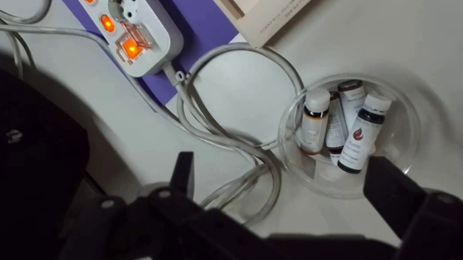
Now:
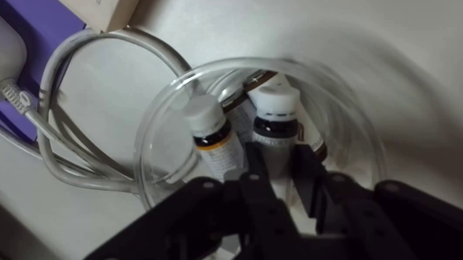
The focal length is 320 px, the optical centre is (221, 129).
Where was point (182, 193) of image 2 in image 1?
on the gripper
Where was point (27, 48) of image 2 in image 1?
[184, 46]
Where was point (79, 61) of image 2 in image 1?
[219, 60]
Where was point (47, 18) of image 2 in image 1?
[206, 29]
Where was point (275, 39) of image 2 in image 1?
[354, 71]
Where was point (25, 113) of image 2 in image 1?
[176, 85]
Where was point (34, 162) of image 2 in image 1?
[156, 120]
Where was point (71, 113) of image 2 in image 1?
[200, 91]
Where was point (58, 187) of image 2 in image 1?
[169, 140]
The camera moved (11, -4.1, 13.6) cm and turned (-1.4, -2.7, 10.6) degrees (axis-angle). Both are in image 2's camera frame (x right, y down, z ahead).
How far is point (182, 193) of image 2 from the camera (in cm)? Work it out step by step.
Same point in image 1: it moves with the camera, so can't triangulate
Depth by eye ≈ 11.5 cm
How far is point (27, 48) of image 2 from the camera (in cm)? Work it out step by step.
Same point in image 1: (184, 46)
Lens distortion: small
With the camera's turn undone = (184, 46) rotated by (1.4, 2.7, -10.6) degrees = (184, 45)
Parallax in x = 184 - 27 = 157 px
Pixels from centre = 184 - 221 = -37 px
Depth = (focal length × move right - pixels from centre × move ahead) / parallax = (320 × 11 - (-37) × 13.6) / 157 = (3520 - (-503.2)) / 157 = 4023.2 / 157 = 25.6 cm
